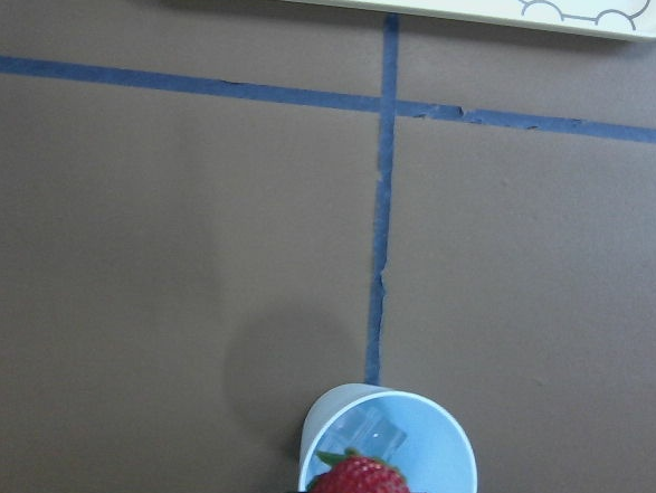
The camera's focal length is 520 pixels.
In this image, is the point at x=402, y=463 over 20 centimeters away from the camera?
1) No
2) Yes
2) Yes
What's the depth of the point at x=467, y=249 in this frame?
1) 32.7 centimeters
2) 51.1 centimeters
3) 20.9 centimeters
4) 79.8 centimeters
1) 32.7 centimeters
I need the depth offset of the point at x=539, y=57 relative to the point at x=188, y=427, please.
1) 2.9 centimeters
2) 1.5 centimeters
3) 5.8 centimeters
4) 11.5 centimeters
3) 5.8 centimeters
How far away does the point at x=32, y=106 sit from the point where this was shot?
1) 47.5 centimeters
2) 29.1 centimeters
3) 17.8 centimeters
2) 29.1 centimeters
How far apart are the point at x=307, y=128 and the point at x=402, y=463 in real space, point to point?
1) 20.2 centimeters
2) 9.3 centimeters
1) 20.2 centimeters
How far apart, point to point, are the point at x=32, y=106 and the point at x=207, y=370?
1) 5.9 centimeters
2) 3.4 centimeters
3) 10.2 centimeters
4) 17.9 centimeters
4) 17.9 centimeters
